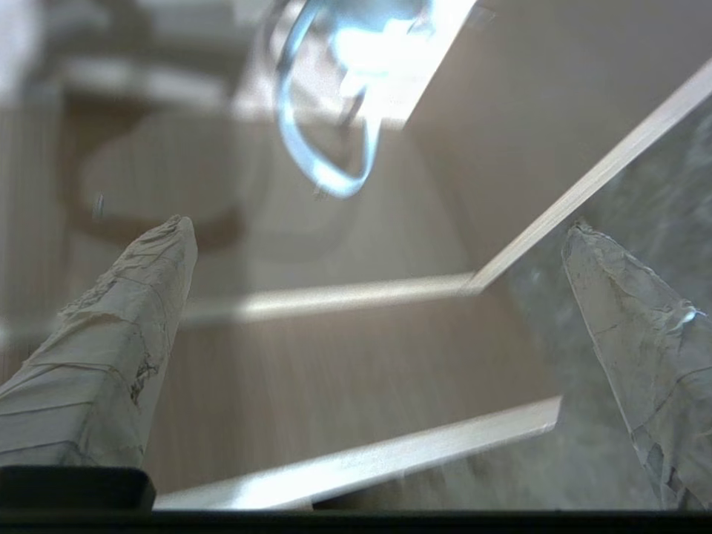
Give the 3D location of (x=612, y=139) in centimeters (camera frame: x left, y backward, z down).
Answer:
(-9.9, -18.6, -4.9)

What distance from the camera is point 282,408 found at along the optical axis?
0.209 m

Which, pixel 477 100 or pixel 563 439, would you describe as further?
pixel 563 439

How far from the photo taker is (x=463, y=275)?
269mm

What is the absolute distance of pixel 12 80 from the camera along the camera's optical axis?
20.4 cm

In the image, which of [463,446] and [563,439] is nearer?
[463,446]

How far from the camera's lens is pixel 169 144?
24.0 centimetres

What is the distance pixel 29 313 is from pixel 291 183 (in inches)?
5.31

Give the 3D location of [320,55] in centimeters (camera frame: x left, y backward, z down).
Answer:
(1.8, -24.4, -10.9)

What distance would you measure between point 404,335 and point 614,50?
154 mm

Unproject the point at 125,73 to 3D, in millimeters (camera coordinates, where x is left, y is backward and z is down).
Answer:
(108, -219, -91)

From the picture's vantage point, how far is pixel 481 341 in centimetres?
26.7

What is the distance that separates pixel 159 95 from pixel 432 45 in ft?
0.474

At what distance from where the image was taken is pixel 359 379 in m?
0.229

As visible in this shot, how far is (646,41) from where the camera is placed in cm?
17.2

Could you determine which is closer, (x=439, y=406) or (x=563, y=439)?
(x=439, y=406)

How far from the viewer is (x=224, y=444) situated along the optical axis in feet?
0.632

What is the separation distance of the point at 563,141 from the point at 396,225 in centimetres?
9.7

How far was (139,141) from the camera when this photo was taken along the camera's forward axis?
23.4 cm

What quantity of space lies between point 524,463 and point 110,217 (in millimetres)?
363

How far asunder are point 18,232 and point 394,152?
0.200 meters
